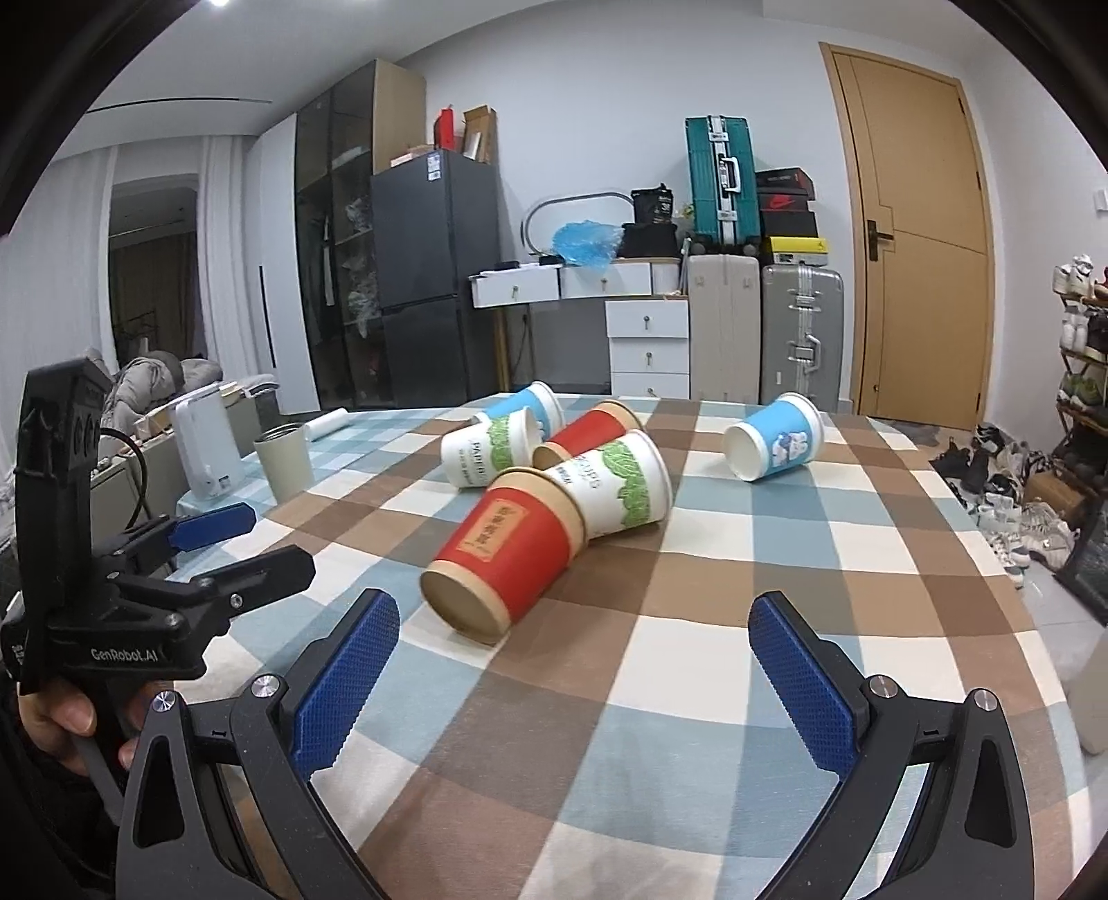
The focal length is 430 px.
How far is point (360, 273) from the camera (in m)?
2.438
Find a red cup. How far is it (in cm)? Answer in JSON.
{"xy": [609, 420], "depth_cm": 37.7}
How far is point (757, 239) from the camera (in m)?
1.533
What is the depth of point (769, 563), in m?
0.271
